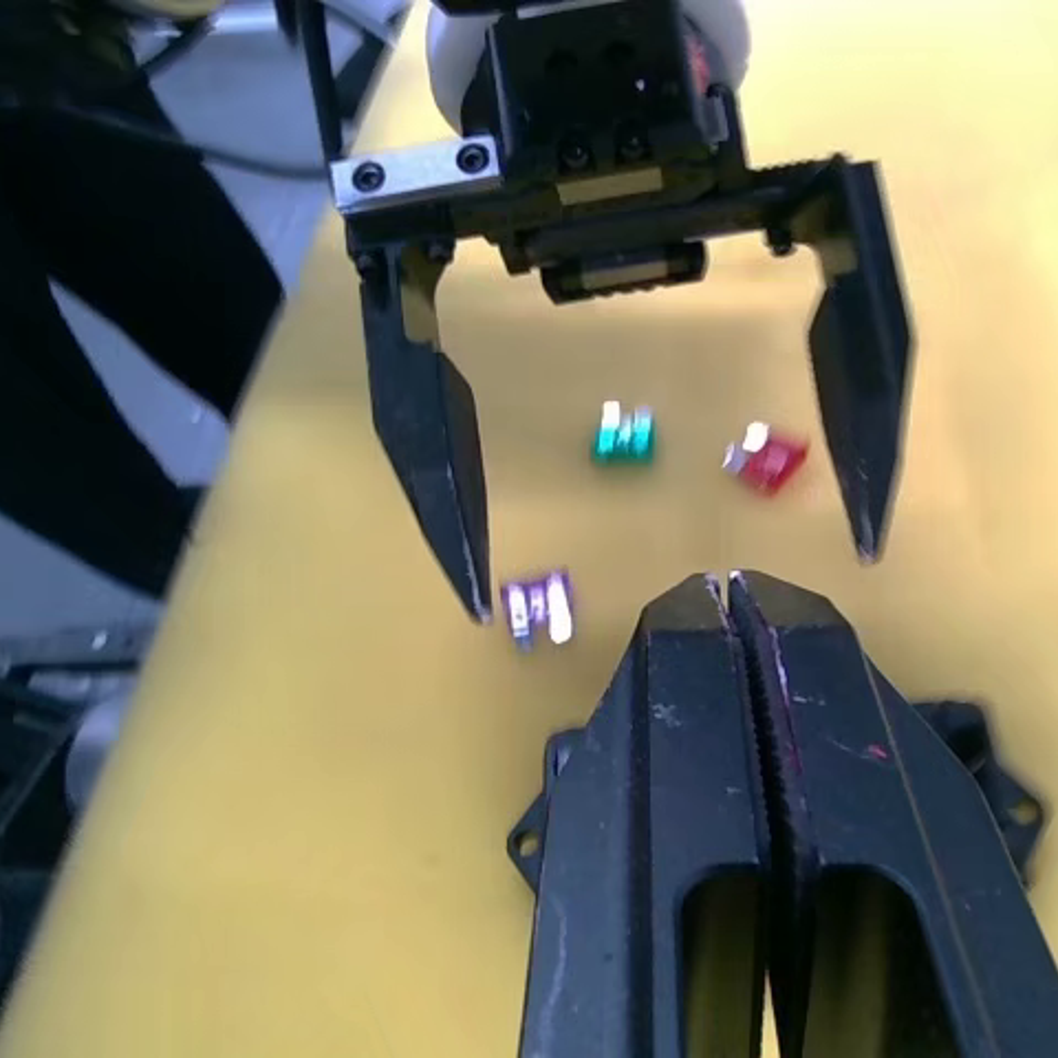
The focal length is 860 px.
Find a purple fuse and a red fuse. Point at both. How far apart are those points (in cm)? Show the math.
Purple fuse: at (538, 600), depth ≈ 22.8 cm
Red fuse: at (768, 457), depth ≈ 24.5 cm
Gap across the image ≈ 7.4 cm
Depth gap = 24.5 - 22.8 = 1.7 cm
Total distance = √(gap across the image² + depth gap²) = √(7.4² + 1.7²) = 7.6 cm
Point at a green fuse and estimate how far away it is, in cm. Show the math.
Position in the image: (627, 435)
Opposite edges: (598, 432), (653, 432)
Size in pixels = 653 - 598 = 55 px
Actual size ≈ 1.6 cm
Distance = focal length · actual size / size in pixels = 860 · 1.6 / 55 = 25.0 cm
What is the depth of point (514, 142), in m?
0.151
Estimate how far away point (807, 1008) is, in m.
0.063
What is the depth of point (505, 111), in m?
0.152
